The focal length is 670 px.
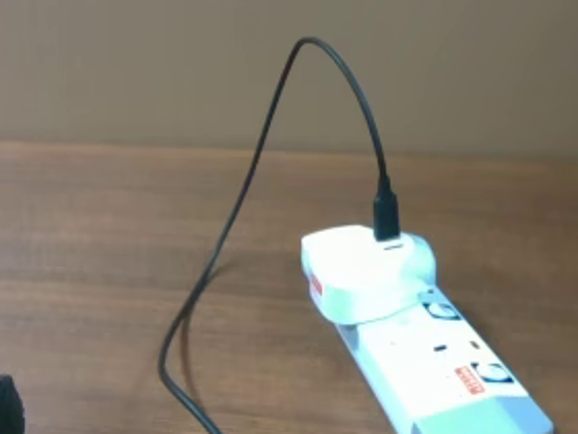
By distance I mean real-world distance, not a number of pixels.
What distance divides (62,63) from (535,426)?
53.9 centimetres

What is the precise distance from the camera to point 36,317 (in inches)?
17.16

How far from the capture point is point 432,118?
0.620 m

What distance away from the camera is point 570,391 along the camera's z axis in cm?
35.3

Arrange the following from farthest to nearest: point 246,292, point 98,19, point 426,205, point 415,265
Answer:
point 98,19, point 426,205, point 246,292, point 415,265

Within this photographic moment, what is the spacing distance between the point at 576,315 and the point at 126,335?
0.276 metres

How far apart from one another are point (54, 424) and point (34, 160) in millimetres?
359

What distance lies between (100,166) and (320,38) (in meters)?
0.237

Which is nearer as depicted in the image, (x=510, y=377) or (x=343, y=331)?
(x=510, y=377)

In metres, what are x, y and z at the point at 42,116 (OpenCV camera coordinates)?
(-0.246, -0.102, 0.689)

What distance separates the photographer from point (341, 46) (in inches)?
23.62

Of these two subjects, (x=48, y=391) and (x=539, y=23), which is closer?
(x=48, y=391)

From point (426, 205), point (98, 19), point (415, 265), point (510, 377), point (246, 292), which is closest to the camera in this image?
point (510, 377)

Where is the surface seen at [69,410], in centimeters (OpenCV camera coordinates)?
(-11.3, 9.9, 36.4)

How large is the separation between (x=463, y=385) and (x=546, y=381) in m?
0.067

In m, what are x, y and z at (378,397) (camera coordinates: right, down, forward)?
(0.048, 0.094, 0.354)

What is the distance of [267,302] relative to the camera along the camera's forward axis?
1.438ft

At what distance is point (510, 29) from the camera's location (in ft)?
1.855

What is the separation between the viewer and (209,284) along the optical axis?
1.503 ft

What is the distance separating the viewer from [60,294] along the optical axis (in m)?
0.457

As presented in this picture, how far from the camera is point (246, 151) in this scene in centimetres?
65.4

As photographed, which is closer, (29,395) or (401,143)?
(29,395)

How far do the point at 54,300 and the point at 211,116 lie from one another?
0.267m
